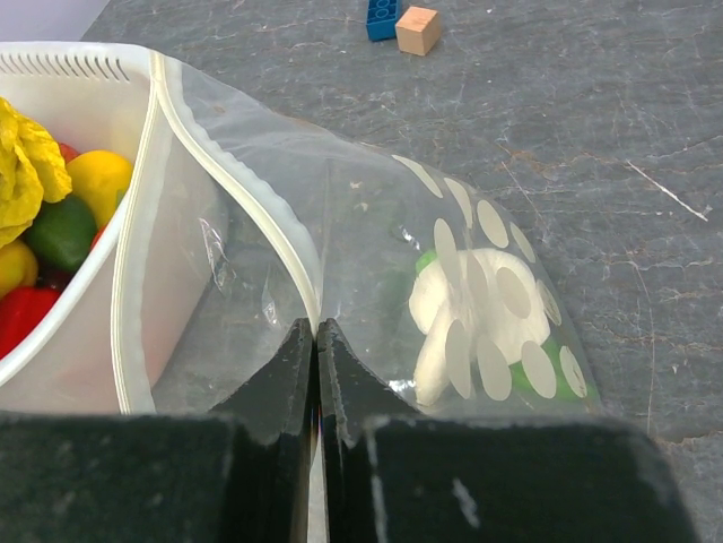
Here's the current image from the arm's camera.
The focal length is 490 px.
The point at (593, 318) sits 33.4 cm from the camera.
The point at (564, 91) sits 42.6 cm from the camera.
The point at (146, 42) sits 61.5 cm from the camera.
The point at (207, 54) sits 56.8 cm from the camera.
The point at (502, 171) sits 40.2 cm from the camera.
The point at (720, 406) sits 29.7 cm from the camera.
